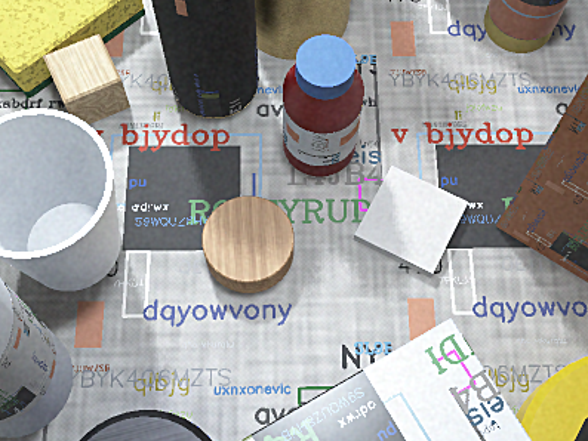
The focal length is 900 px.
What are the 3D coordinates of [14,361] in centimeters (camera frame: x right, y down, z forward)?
(-11.9, 6.0, 38.6)

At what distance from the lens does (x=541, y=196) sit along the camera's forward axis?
0.457 meters

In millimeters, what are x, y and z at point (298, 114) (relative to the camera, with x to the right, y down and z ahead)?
(2, -55, 467)

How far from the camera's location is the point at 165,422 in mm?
441

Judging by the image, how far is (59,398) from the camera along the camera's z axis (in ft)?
1.529

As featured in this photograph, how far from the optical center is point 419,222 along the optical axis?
509 mm

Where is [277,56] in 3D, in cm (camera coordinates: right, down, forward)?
(-1.0, -10.1, 55.5)

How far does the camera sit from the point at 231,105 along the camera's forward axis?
526mm

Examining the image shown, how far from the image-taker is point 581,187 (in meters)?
0.428

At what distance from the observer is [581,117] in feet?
1.257

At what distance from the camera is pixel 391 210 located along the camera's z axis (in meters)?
0.511

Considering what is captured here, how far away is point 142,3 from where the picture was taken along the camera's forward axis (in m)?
0.556
